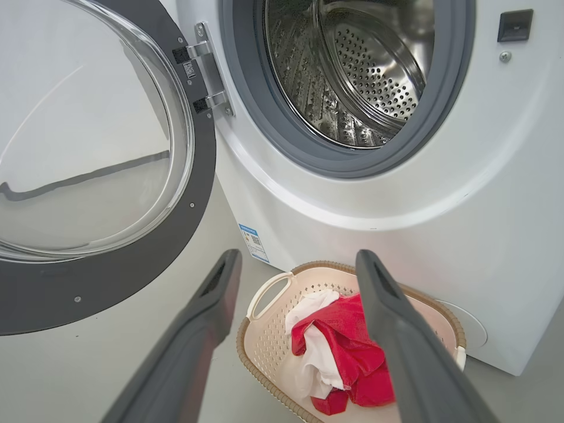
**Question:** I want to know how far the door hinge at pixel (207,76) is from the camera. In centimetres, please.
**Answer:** 49.3 centimetres

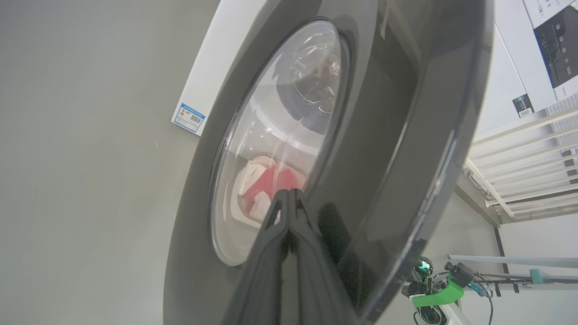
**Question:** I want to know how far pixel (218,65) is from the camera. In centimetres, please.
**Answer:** 48.8 centimetres

